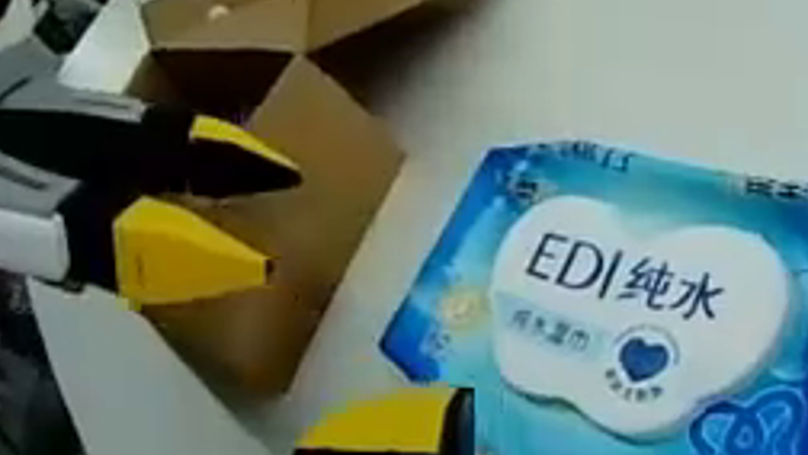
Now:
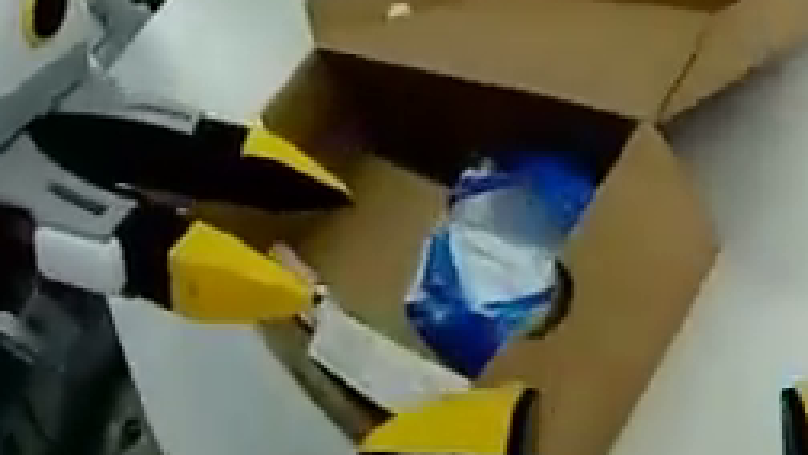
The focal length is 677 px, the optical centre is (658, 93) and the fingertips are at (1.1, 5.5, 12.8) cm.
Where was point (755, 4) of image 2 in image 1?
out of view
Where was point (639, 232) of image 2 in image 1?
[305, 141]
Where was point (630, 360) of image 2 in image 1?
[315, 259]
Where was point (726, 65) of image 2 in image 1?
[370, 5]
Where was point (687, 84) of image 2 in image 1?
[328, 22]
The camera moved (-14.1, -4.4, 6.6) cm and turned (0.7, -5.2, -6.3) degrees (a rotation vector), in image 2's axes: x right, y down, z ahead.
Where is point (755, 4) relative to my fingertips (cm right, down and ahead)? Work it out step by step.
Same point in image 1: out of view, so can't triangulate
Depth by eye ≈ 27.4 cm
Right of the camera = (x − centre x) × depth / focal length = (755 − 658) × 27.4 / 677 = 3.9 cm
Down from the camera = (y − centre y) × depth / focal length = (4 − 93) × 27.4 / 677 = -3.6 cm
From the fingertips = (right, down, depth) − fingertips = (3.9, -3.6, 27.4) − (1.1, 5.5, 12.8) = (2.8, -9.1, 14.6) cm
Between the fingers? no
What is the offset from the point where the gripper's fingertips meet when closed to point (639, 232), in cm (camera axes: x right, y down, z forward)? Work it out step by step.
Same point in image 1: (305, 141)
Lens distortion: too large to triangulate
Depth by eye ≈ 25.0 cm
Right of the camera = (x − centre x) × depth / focal length = (639 − 658) × 25.0 / 677 = -0.7 cm
Down from the camera = (y − centre y) × depth / focal length = (232 − 93) × 25.0 / 677 = 5.1 cm
From the fingertips = (right, down, depth) − fingertips = (-0.7, 5.1, 25.0) − (1.1, 5.5, 12.8) = (-1.8, -0.4, 12.2) cm
Between the fingers? no
